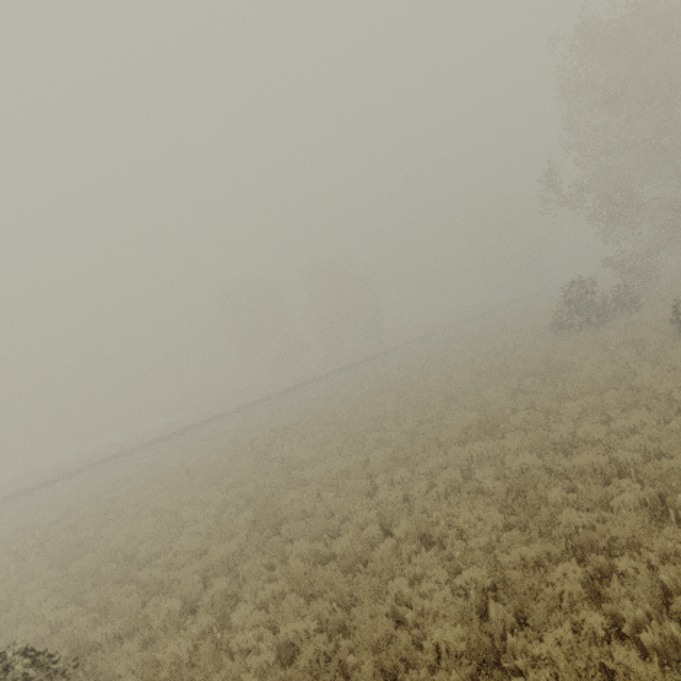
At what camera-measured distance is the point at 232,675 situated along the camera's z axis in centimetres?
757

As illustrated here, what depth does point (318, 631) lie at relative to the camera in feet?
25.8

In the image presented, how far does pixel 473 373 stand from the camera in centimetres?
2320

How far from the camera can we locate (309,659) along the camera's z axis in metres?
7.32

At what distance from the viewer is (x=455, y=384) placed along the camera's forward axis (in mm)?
22753

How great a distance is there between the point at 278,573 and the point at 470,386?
42.1ft

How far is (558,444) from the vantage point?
1126 cm

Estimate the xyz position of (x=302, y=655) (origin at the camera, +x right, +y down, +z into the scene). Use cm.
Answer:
(-50, 453, 710)

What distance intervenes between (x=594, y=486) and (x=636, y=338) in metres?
11.4

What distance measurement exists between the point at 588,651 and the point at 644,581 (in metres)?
1.29

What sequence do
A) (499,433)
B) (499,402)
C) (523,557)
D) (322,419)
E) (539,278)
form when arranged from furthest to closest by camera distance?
1. (539,278)
2. (322,419)
3. (499,402)
4. (499,433)
5. (523,557)

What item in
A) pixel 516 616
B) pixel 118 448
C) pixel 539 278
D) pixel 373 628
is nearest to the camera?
pixel 516 616

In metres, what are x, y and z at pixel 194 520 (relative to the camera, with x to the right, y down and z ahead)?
(-4.40, 5.53, 15.27)

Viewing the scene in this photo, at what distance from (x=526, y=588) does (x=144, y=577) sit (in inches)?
362

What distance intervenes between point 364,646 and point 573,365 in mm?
15560

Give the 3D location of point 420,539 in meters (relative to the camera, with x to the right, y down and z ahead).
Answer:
(1.74, 4.15, 9.90)

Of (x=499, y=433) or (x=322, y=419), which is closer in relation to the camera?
(x=499, y=433)

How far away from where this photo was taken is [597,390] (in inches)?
557

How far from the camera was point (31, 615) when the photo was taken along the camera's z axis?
1266cm

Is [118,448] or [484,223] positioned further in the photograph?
[484,223]

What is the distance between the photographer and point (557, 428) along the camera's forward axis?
12.3m

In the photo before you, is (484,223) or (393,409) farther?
(484,223)

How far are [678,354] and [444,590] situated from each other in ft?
40.2
